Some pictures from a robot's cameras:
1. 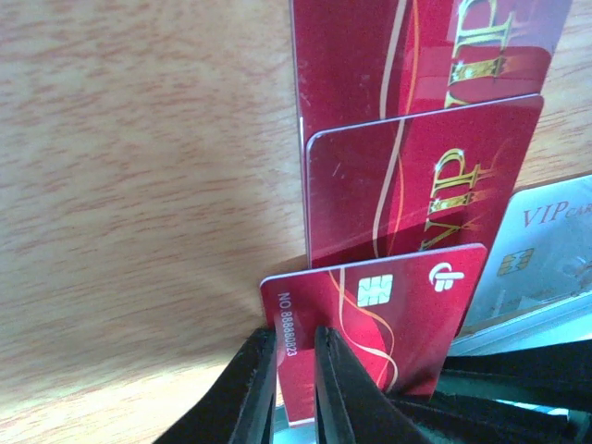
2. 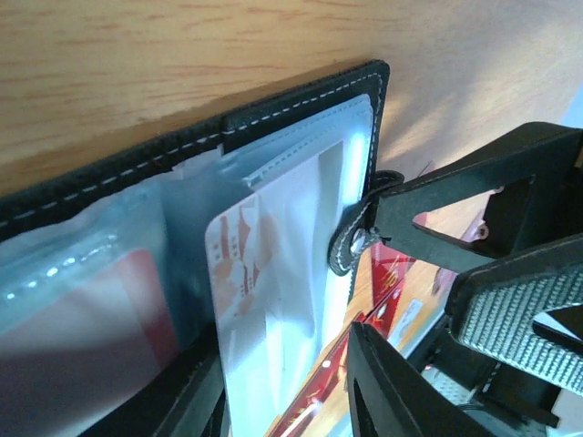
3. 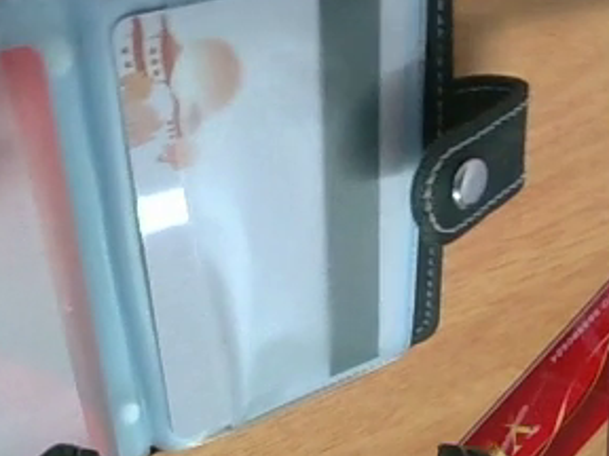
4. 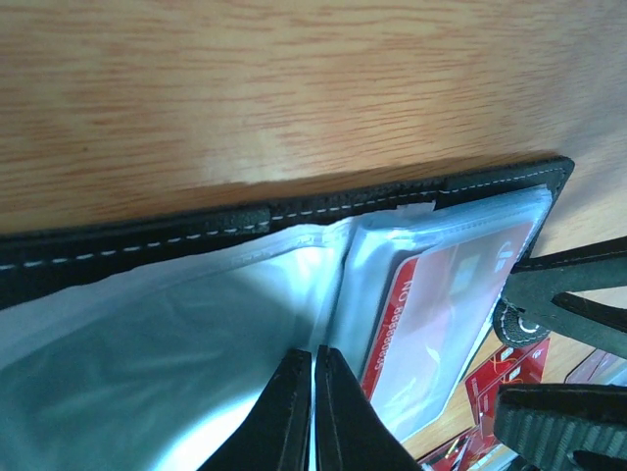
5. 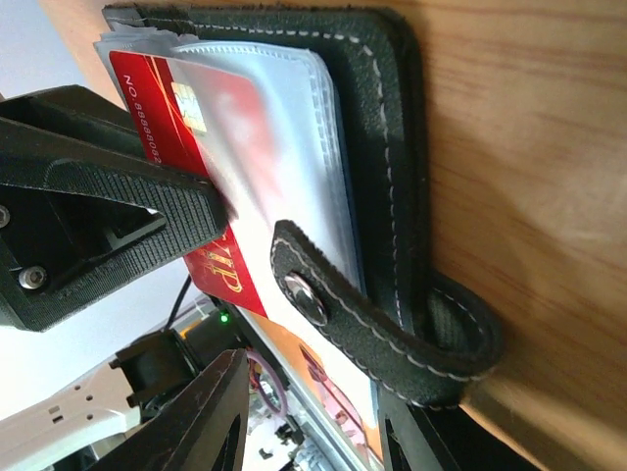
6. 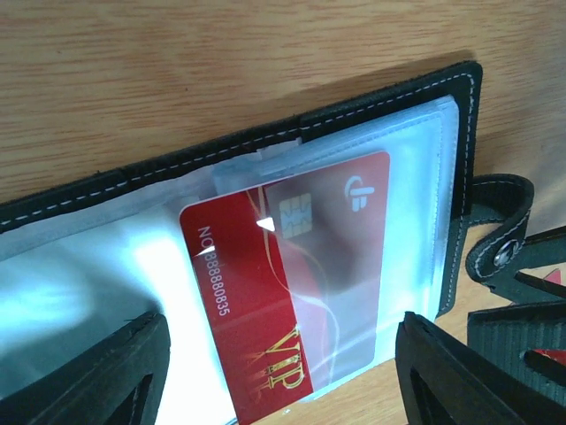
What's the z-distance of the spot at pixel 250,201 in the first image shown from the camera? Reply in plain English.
The spot at pixel 250,201 in the first image shown sits 7.0 centimeters from the camera.

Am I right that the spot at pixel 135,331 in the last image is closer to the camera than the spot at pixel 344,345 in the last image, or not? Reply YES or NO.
YES.

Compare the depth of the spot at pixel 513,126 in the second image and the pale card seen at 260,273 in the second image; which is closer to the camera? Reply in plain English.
Between the spot at pixel 513,126 in the second image and the pale card seen at 260,273 in the second image, the one closer to the camera is the pale card seen at 260,273 in the second image.

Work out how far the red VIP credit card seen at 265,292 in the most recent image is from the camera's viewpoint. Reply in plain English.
The red VIP credit card seen at 265,292 in the most recent image sits 9.8 centimeters from the camera.

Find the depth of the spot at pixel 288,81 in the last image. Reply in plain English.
The spot at pixel 288,81 in the last image has a depth from the camera of 8.3 centimeters.

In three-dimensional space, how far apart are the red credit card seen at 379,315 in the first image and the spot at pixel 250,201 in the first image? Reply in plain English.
The straight-line distance between the red credit card seen at 379,315 in the first image and the spot at pixel 250,201 in the first image is 5.1 centimeters.

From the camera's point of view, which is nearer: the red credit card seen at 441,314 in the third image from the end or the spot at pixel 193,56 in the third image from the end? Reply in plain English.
Comparing the red credit card seen at 441,314 in the third image from the end and the spot at pixel 193,56 in the third image from the end, the smaller distance from the camera belongs to the spot at pixel 193,56 in the third image from the end.

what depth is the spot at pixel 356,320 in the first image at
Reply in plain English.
The depth of the spot at pixel 356,320 in the first image is 9.7 centimeters.

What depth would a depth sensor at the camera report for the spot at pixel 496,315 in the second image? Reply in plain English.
The picture puts the spot at pixel 496,315 in the second image at a depth of 7.1 centimeters.

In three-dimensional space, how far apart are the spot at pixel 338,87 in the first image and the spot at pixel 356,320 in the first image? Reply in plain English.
The actual distance between the spot at pixel 338,87 in the first image and the spot at pixel 356,320 in the first image is close to 6.2 centimeters.

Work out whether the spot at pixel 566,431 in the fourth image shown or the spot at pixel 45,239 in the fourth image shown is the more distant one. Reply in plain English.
Measured from the camera, the farther of the spot at pixel 566,431 in the fourth image shown and the spot at pixel 45,239 in the fourth image shown is the spot at pixel 566,431 in the fourth image shown.

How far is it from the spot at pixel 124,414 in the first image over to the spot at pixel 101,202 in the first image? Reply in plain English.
The real-world distance between the spot at pixel 124,414 in the first image and the spot at pixel 101,202 in the first image is approximately 6.7 centimeters.

